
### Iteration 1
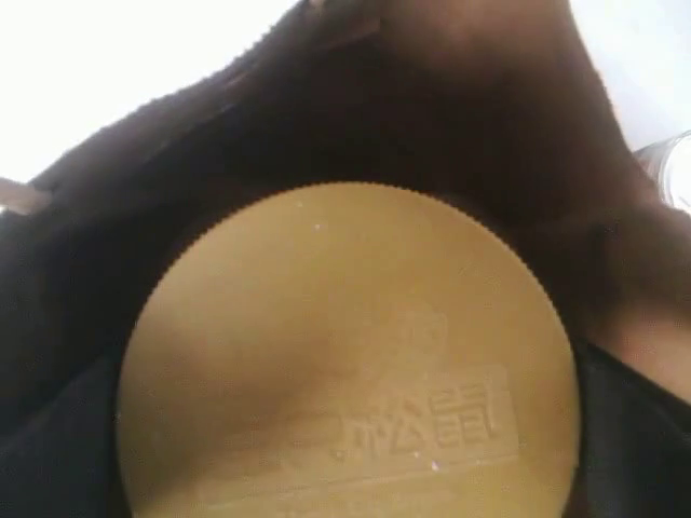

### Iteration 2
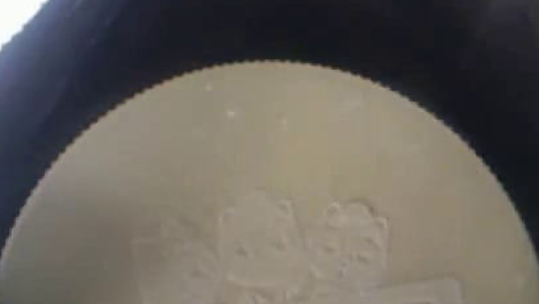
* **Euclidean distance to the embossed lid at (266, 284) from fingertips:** 1.8 cm
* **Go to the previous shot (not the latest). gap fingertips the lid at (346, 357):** 2.0 cm
